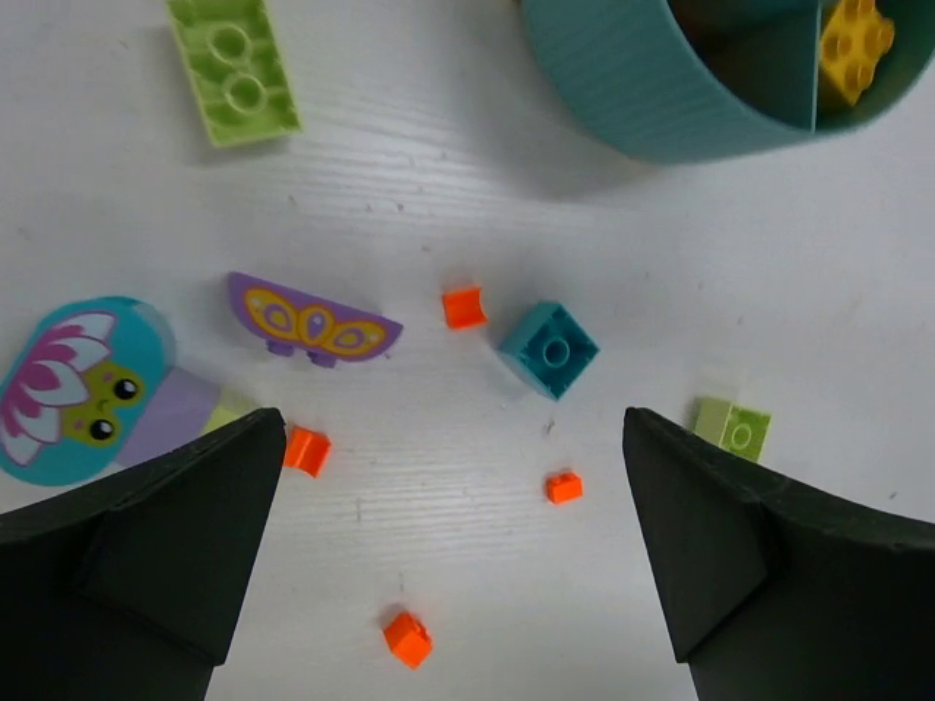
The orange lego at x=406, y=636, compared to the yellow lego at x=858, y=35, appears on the left side in the image.
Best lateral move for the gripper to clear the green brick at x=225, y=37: right.
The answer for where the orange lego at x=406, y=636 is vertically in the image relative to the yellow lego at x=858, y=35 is down.
